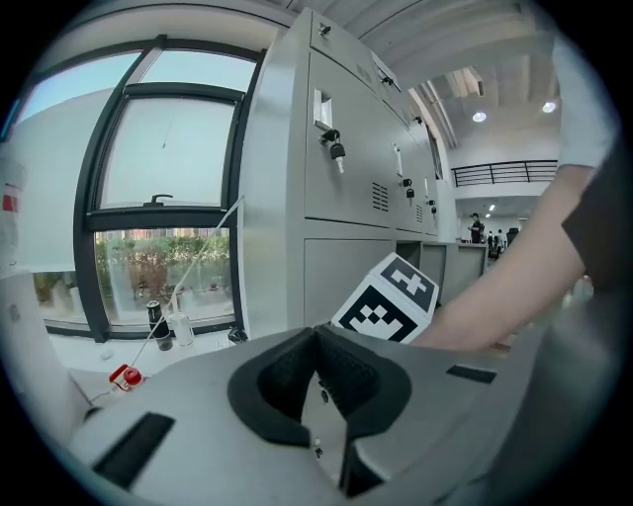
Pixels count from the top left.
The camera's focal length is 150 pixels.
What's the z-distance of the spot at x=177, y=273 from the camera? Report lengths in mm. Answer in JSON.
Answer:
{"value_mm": 631}
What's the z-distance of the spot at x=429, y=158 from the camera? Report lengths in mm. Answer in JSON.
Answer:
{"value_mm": 620}
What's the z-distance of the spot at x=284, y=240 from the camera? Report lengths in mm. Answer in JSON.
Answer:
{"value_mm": 199}
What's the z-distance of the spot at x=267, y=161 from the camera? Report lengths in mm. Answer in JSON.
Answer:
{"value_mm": 262}
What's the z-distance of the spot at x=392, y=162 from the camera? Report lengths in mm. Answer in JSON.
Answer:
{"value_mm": 358}
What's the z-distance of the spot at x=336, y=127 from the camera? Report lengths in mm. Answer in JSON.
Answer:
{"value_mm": 237}
